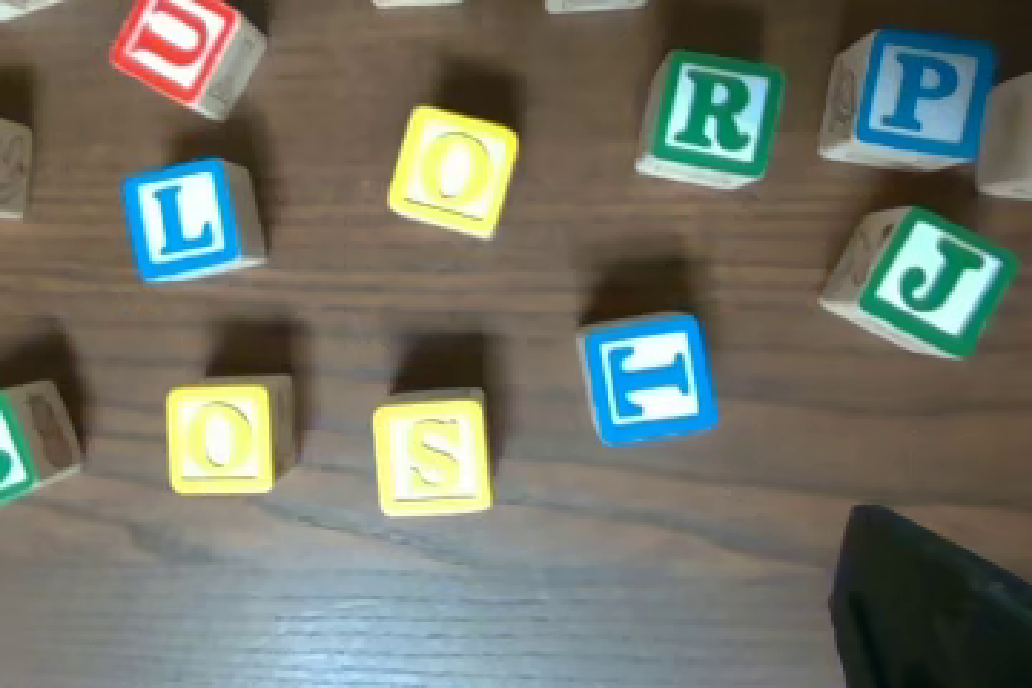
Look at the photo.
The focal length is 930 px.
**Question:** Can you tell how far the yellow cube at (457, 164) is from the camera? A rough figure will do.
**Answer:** 25 cm.

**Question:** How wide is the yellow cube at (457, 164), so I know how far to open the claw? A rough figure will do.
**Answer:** 3 cm.

